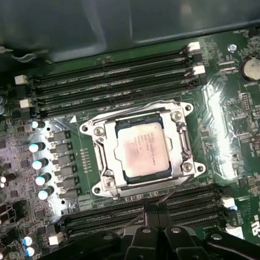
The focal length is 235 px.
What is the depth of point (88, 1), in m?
0.129
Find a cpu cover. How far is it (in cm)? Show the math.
Location: (176, 147)
Edges: (97, 158), (188, 139)
Size in pixels = √((188 - 97)² + (158 - 139)²) = 93 px
True size ≈ 8.2 cm
Depth = focal length × true size / size in pixels = 235 × 8.2 / 93 = 20.7 cm
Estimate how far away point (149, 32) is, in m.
0.190
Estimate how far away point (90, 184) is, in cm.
20.7
